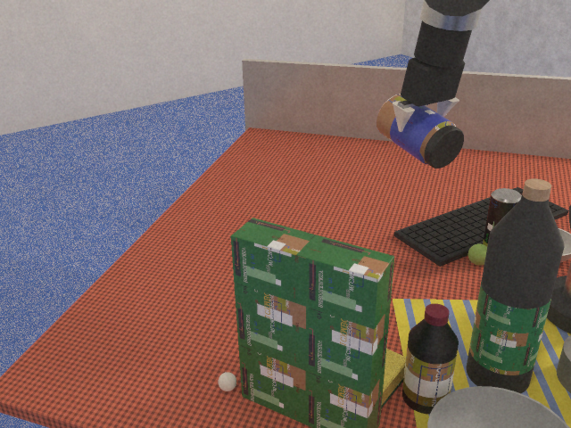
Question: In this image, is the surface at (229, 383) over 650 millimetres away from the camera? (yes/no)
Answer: yes

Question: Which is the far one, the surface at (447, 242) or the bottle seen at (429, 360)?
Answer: the surface at (447, 242)

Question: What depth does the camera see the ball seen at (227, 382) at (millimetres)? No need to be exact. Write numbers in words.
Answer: eight hundred sixty millimetres

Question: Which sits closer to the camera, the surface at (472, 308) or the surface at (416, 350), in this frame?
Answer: the surface at (416, 350)

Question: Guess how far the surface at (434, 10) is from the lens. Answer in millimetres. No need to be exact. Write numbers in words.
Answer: eight hundred eighteen millimetres

